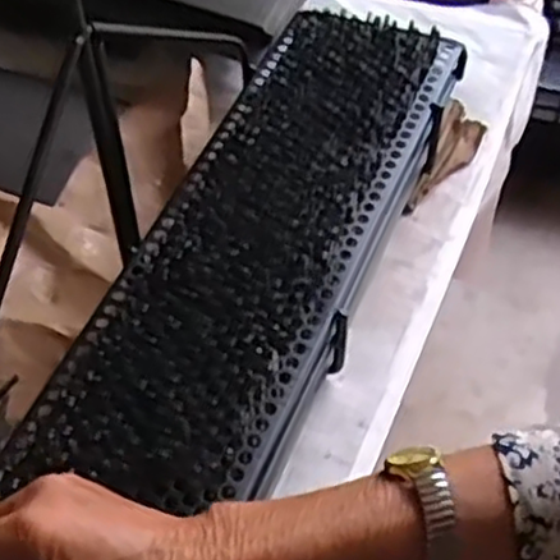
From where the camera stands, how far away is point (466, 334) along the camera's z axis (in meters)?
1.370

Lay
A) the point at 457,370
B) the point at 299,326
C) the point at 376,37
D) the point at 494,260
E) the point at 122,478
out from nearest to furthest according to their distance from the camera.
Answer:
1. the point at 122,478
2. the point at 299,326
3. the point at 376,37
4. the point at 457,370
5. the point at 494,260

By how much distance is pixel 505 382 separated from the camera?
132.9 centimetres

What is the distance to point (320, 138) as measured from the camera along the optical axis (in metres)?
0.637

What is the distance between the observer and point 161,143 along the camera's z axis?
72.7 cm

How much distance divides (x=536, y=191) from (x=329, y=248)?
3.630 feet

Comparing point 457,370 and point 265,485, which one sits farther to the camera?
point 457,370

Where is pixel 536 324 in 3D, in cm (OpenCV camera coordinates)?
(41.1, 7.3, 142.6)

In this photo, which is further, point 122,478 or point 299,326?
point 299,326

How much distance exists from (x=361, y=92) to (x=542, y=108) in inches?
35.46

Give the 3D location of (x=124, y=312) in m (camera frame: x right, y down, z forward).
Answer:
(-0.096, 0.020, 0.534)

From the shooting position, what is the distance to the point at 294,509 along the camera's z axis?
1.317ft

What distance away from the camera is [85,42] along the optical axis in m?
0.466

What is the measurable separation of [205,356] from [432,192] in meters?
0.296

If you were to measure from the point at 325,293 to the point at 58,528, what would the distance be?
0.837 feet

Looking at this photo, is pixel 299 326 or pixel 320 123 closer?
pixel 299 326

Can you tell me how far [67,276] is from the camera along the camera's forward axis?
651mm

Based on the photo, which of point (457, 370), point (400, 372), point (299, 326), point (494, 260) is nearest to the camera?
point (299, 326)

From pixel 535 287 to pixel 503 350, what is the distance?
5.98 inches

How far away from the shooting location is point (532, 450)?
407 mm

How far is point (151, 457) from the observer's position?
1.515ft

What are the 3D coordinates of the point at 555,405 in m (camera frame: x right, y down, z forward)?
(0.416, 0.192, 1.330)

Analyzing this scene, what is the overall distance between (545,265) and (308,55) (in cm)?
88.5
